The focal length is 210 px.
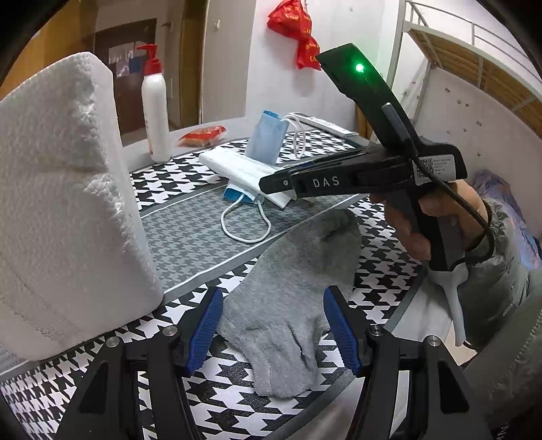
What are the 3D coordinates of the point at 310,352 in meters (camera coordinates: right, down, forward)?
(0.024, 0.074, 0.117)

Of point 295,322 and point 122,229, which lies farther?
point 295,322

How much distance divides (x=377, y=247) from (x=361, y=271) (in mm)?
44

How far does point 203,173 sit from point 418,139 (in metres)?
0.26

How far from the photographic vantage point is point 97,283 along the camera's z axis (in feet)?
0.27

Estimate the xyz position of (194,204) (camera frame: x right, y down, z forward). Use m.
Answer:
(-0.087, -0.035, 0.220)

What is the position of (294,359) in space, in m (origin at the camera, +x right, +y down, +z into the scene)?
(0.013, 0.076, 0.112)

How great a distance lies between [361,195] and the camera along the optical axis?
0.27m

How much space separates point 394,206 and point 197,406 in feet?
0.65

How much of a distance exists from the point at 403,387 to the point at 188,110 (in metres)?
2.97

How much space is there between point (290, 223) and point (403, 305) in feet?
0.45

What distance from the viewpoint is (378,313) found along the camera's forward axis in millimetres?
147

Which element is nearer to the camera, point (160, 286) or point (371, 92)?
point (371, 92)

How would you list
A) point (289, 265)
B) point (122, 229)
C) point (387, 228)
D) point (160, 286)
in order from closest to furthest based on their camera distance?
1. point (122, 229)
2. point (160, 286)
3. point (289, 265)
4. point (387, 228)

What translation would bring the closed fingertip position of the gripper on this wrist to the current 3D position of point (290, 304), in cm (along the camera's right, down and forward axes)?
(1.3, 1.4, 1.2)

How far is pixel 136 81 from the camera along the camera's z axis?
2094 millimetres

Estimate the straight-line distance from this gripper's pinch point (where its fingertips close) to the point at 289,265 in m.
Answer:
0.04

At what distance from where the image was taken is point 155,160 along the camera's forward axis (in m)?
0.28

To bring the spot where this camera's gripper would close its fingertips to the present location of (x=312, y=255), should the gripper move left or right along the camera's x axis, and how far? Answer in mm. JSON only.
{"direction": "right", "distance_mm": 34}

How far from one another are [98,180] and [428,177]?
16.6 cm

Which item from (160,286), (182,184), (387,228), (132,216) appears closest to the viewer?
(132,216)

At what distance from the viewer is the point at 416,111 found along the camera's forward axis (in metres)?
1.49

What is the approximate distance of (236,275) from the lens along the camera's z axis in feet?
0.54

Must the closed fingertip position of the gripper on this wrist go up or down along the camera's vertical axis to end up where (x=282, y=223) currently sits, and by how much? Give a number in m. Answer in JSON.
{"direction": "up", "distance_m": 0.047}

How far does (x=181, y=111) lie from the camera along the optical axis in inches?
84.93

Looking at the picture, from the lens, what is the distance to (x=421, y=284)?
0.557 ft
